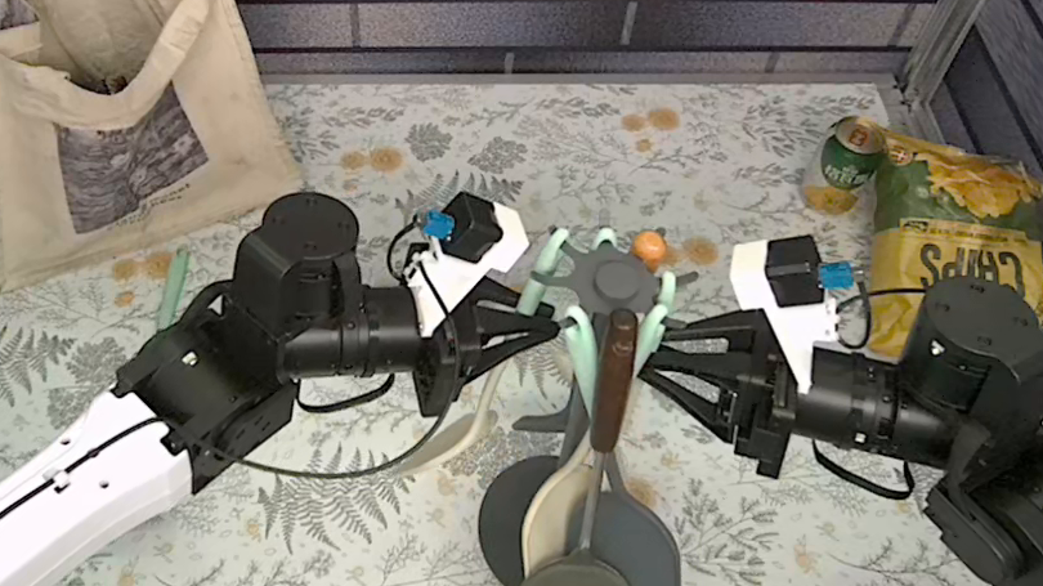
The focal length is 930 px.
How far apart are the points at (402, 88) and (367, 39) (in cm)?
7.9
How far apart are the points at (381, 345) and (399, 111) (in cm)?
63.9
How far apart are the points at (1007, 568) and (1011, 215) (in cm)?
60.5
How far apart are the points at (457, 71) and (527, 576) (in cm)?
71.4
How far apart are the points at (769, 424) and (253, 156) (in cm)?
69.2
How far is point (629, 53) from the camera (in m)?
1.25
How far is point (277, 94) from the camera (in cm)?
122.3
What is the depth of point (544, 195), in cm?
112.3
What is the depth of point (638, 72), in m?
1.27
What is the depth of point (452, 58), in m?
1.26
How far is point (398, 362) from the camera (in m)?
0.60
